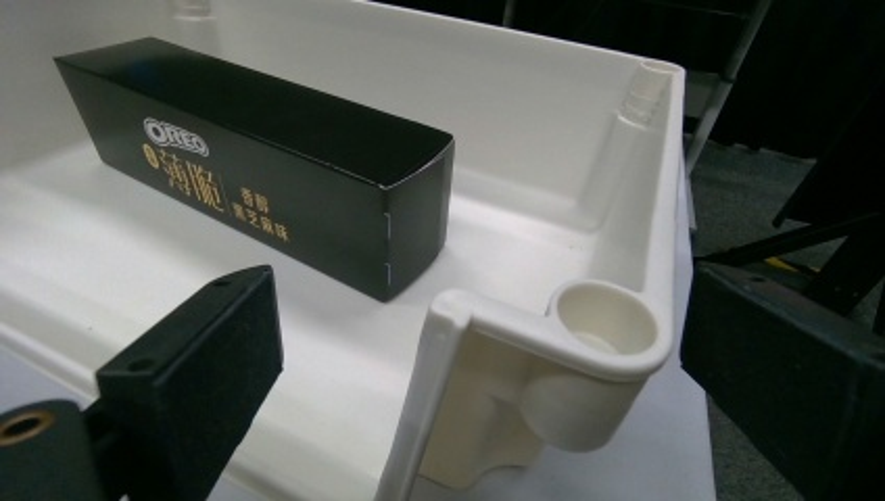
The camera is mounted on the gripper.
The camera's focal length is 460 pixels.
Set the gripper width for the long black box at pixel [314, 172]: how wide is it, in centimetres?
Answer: about 6.7 centimetres
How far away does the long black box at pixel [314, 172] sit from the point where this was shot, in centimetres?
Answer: about 15.7 centimetres
